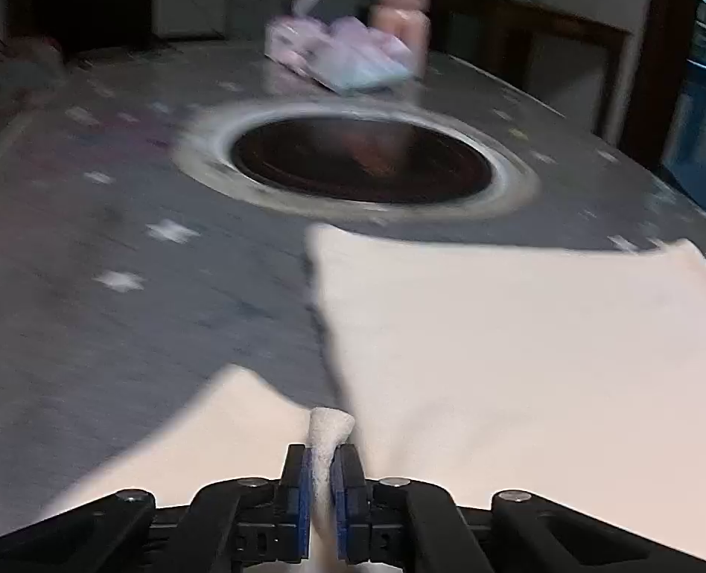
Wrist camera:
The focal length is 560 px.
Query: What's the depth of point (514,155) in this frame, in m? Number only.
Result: 0.523
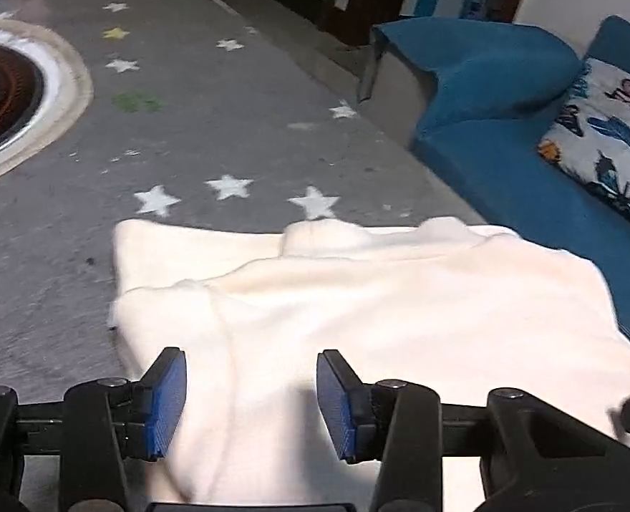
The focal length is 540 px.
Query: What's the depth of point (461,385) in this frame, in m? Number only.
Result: 0.202
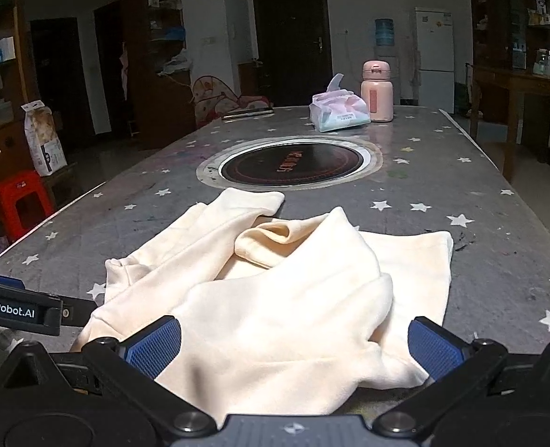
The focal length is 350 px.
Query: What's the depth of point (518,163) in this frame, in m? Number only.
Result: 2.385
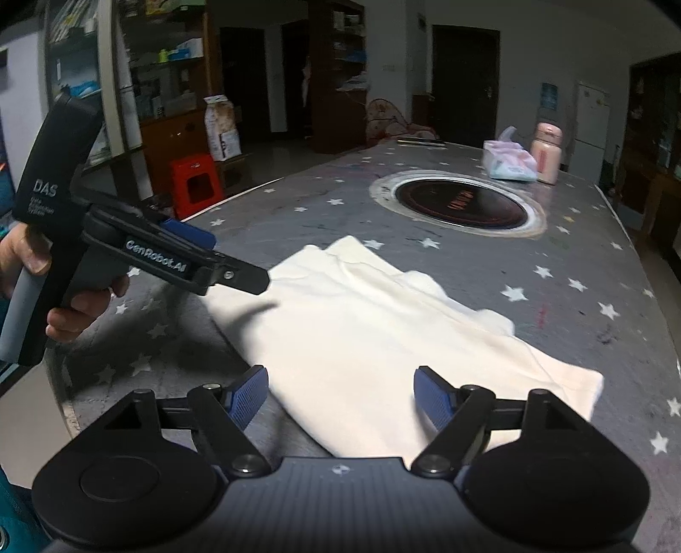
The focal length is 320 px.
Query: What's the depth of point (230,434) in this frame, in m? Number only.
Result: 0.065
